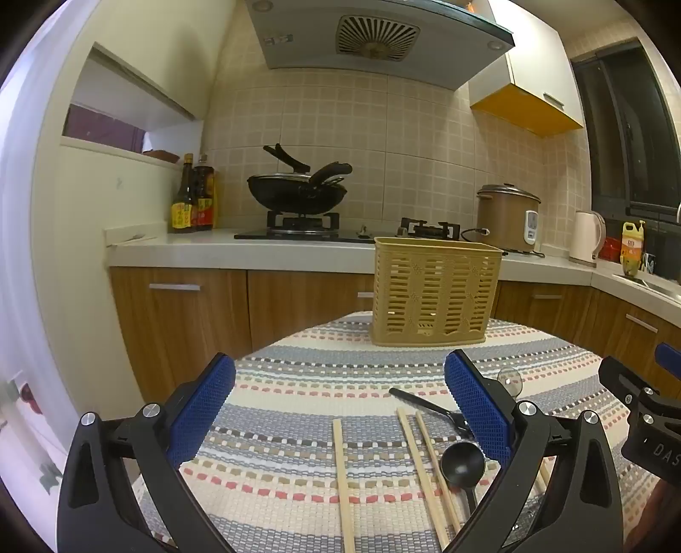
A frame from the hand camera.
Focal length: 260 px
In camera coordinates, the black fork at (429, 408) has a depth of 22.6 centimetres.
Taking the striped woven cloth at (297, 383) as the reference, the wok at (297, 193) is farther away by 38.2 centimetres.
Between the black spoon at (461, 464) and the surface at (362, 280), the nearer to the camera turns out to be the black spoon at (461, 464).
